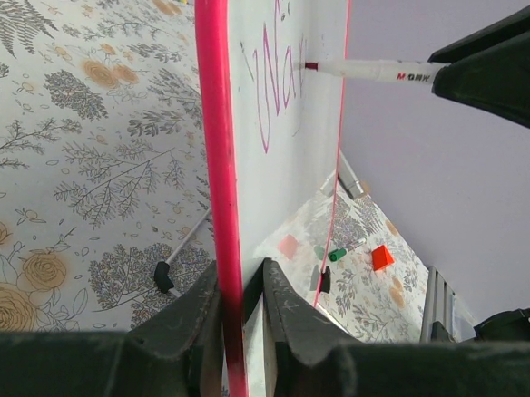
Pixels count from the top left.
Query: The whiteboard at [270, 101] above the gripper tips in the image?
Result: yes
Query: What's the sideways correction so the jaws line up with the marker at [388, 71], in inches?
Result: 3 to the right
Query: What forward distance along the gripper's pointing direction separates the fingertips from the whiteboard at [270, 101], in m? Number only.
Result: 0.03
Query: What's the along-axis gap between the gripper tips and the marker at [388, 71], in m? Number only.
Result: 0.09
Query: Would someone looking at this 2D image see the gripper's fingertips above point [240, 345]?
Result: yes
